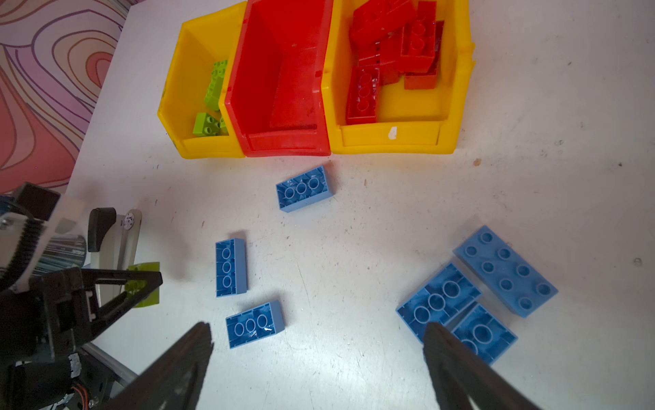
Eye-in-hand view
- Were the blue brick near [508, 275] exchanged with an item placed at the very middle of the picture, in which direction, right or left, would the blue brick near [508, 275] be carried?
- Left
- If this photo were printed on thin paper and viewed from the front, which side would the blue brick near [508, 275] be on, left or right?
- Right
